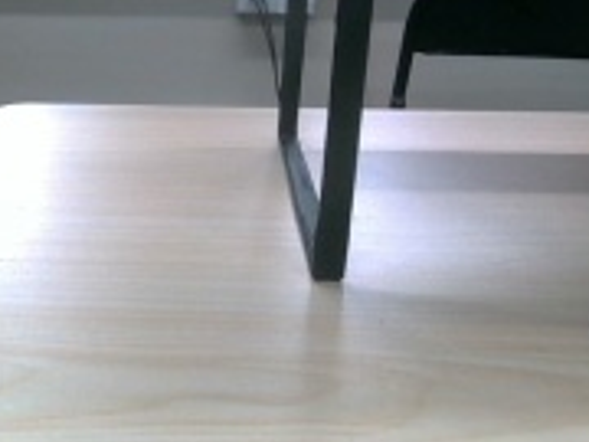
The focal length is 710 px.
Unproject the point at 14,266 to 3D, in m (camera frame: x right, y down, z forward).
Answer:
(-0.091, 0.015, 0.223)

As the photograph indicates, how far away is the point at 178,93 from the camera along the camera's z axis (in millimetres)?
1521

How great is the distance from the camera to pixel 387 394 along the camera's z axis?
177 millimetres

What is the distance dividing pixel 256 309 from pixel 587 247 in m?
0.136

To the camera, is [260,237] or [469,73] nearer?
[260,237]

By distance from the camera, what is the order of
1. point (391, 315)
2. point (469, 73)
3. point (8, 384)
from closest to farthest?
point (8, 384) → point (391, 315) → point (469, 73)

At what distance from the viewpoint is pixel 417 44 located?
899mm

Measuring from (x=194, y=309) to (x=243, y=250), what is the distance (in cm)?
4.7

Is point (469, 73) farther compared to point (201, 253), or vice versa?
point (469, 73)

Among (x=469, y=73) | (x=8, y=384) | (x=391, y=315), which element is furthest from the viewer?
(x=469, y=73)

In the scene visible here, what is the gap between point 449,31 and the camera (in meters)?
0.885

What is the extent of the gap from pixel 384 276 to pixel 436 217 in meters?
0.066

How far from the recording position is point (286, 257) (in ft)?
0.824

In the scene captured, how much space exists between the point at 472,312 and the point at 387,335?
0.105 ft

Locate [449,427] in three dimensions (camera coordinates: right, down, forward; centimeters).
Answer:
(3.3, 4.5, 16.8)

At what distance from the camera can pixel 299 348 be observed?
194 millimetres

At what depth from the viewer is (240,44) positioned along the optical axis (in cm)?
149.2

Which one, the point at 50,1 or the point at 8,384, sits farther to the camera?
the point at 50,1

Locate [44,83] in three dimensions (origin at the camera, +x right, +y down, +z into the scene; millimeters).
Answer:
(-546, -299, 1480)

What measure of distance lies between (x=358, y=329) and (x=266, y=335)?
27 millimetres

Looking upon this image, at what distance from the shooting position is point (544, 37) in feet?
2.976

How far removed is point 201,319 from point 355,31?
90mm

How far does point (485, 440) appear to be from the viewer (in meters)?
0.165
